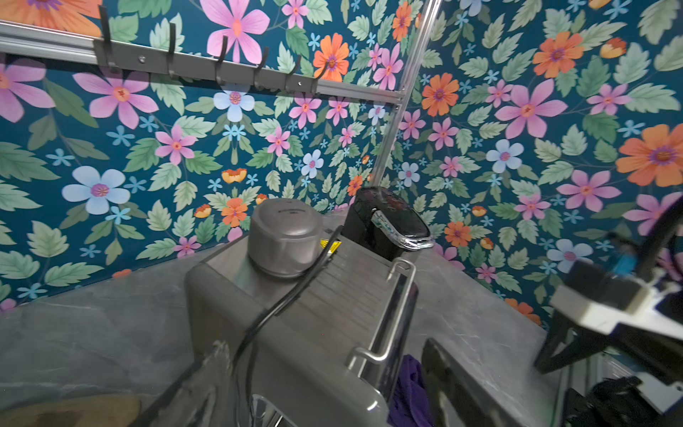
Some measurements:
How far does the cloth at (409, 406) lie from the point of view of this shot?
37.2 cm.

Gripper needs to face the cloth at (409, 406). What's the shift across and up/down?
Right: 12.4 cm / down: 33.1 cm.

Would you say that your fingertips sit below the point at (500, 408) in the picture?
No.

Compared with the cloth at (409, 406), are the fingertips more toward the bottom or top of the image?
Top.

